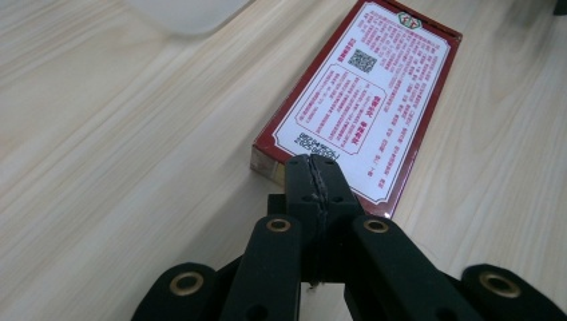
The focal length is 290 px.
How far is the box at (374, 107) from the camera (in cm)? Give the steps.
Physical size ≈ 6.3 cm
Opposite edges: (301, 78), (425, 127)
Size in the image = √((425 - 301)² + (127 - 78)²) = 133 px
Depth = focal length × physical size / size in the image = 290 × 6.3 / 133 = 13.7 cm
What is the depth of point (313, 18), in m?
0.18
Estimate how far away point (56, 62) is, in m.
0.14
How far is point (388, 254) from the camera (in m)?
0.06
